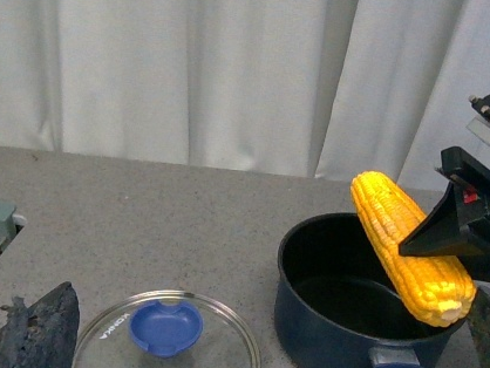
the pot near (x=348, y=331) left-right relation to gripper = Right
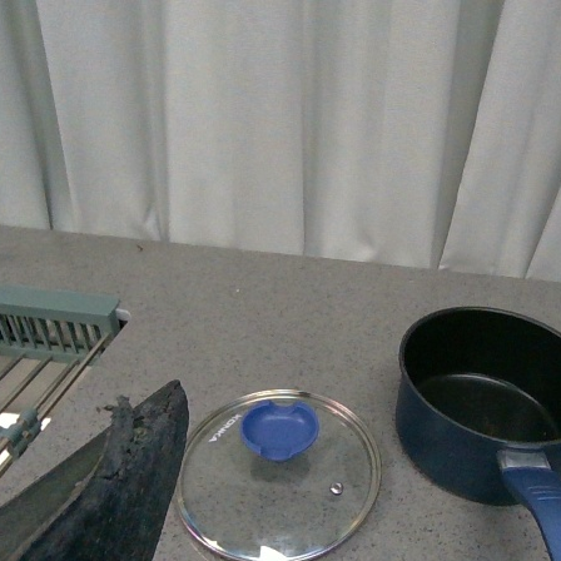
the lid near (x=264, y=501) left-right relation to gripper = Left
